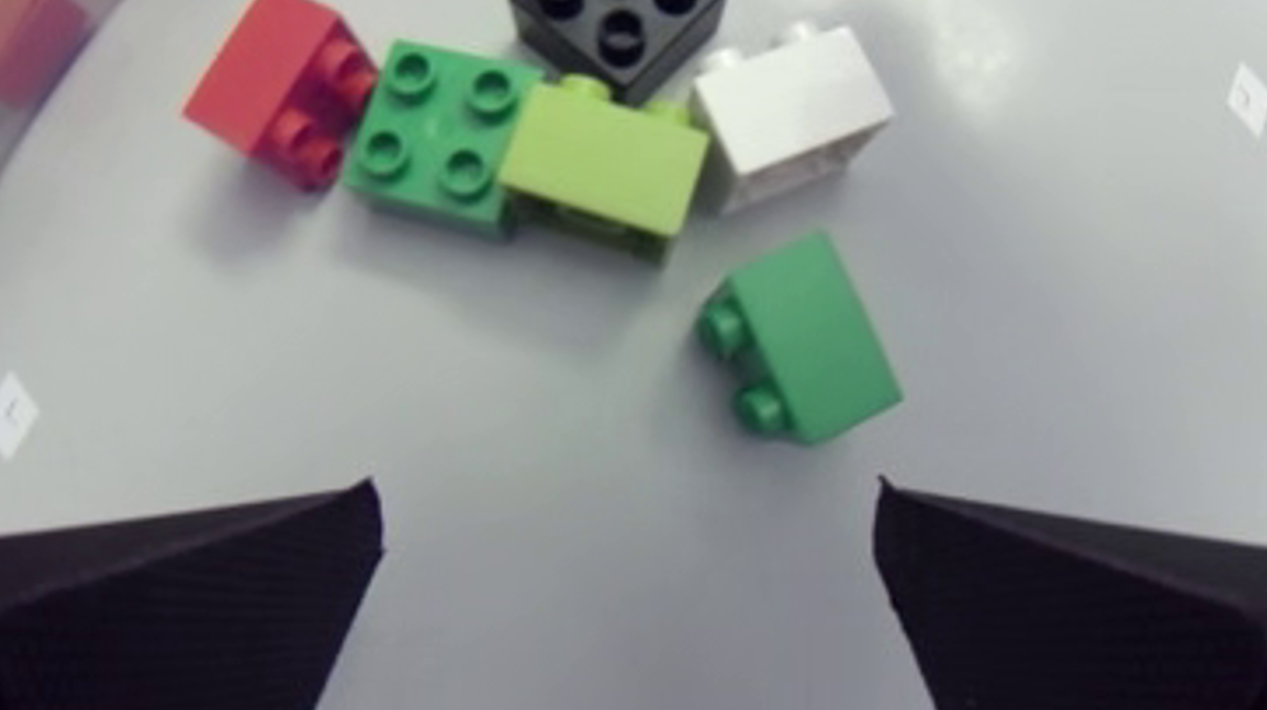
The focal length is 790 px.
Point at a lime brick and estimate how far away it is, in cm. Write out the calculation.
Location: (600, 166)
Opposite edges: (514, 132), (690, 191)
Size in the image = √((690 − 514)² + (191 − 132)²) = 186 px
True size ≈ 3.1 cm
Distance = focal length × true size / size in the image = 790 × 3.1 / 186 = 13.2 cm
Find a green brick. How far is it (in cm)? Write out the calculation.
Location: (785, 327)
Opposite edges: (752, 263), (837, 431)
Size in the image = √((837 − 752)² + (431 − 263)²) = 188 px
True size ≈ 3.1 cm
Distance = focal length × true size / size in the image = 790 × 3.1 / 188 = 13.0 cm
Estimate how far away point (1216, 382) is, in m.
0.159
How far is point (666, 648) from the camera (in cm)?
15.1
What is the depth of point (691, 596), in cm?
15.2
